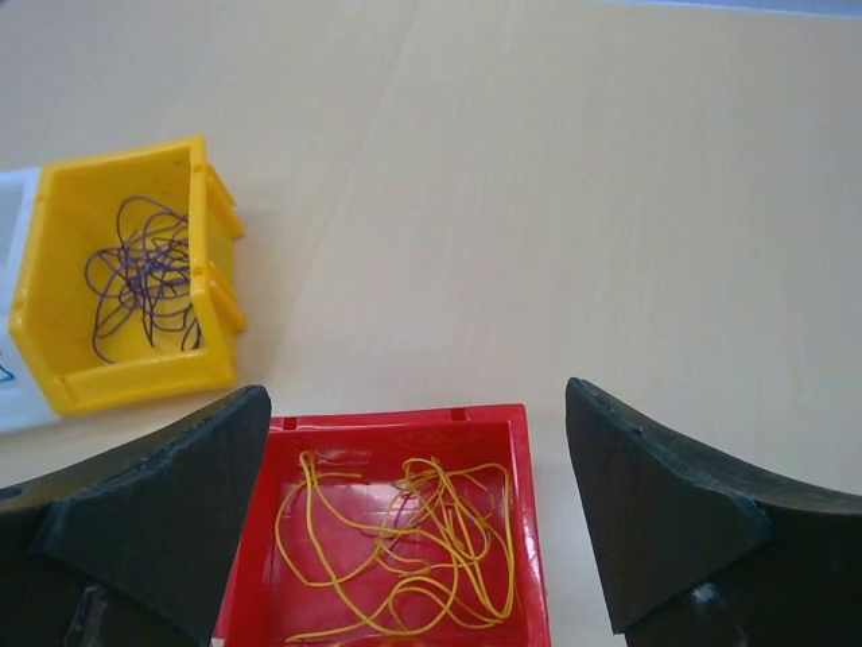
**Question:** please estimate depth for the yellow bin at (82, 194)
A rough figure will do.
**Answer:** 396 millimeters

**Question:** Straight-line distance, gripper fingertips to the red tray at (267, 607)? A rough figure will do.
**Answer:** 224 millimeters

**Question:** To get my fingers lined up with the yellow bin, which way and how far do I move sideways? A rough figure will do.
**Answer:** 257 millimeters left

